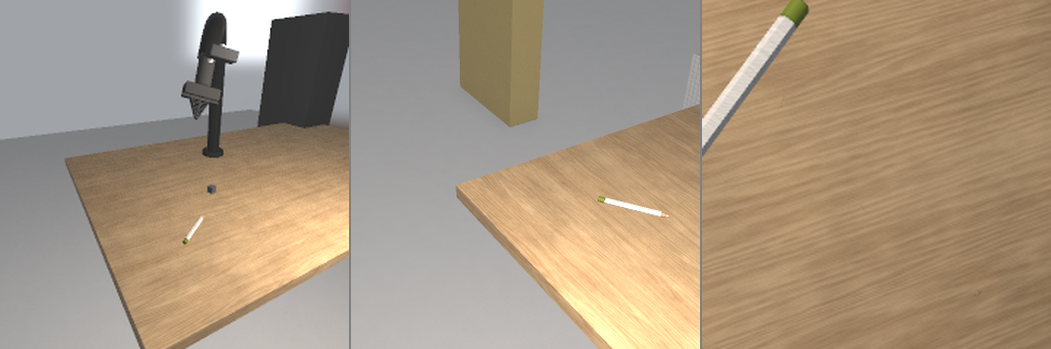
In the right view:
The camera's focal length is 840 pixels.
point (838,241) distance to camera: 0.396 m.
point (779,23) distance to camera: 0.395 m.
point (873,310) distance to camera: 0.396 m.
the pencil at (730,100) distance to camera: 0.379 m.
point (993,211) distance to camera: 0.427 m.
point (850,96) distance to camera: 0.410 m.
